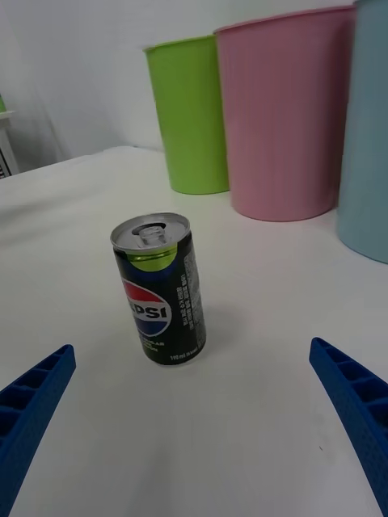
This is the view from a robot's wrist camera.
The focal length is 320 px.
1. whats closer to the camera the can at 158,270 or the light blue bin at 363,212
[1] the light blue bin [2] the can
[2] the can
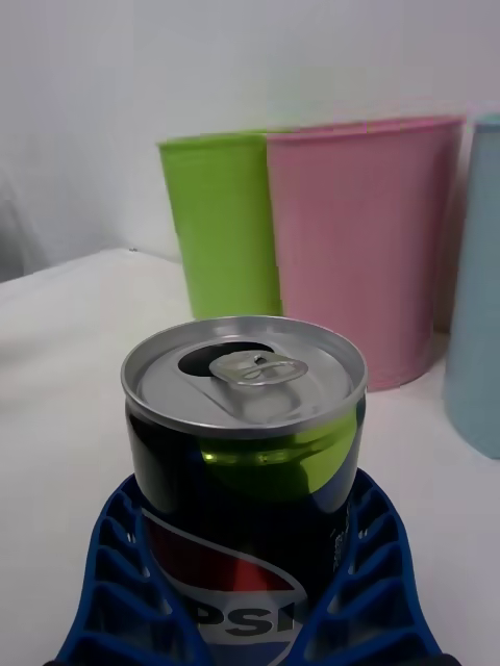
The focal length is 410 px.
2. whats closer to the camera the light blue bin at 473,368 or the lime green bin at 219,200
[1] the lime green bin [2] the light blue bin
[2] the light blue bin
